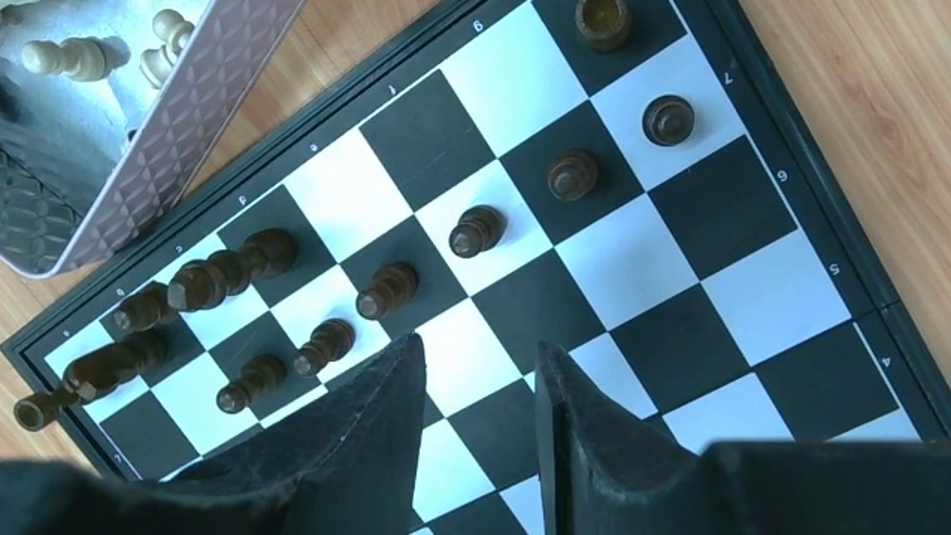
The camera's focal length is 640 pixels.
Figure out whether the board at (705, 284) lies left or right of the hand. right
